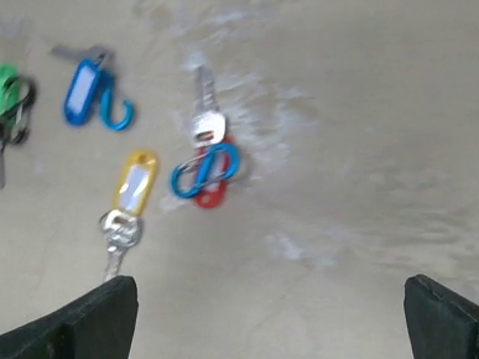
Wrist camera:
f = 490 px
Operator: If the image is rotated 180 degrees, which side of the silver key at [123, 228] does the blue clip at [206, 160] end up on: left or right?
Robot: Left
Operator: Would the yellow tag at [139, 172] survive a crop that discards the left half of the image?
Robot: No
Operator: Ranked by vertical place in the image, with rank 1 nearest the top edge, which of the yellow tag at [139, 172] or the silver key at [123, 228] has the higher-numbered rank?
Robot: The silver key
